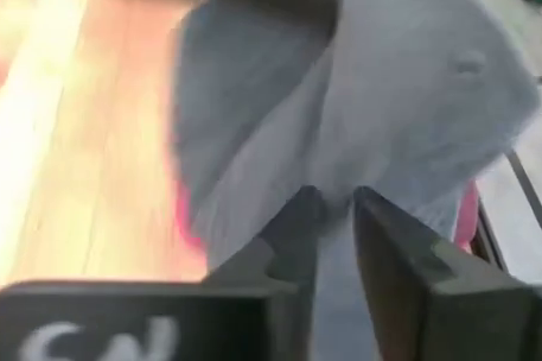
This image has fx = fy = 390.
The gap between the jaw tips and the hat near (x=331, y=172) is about 0.5 in.
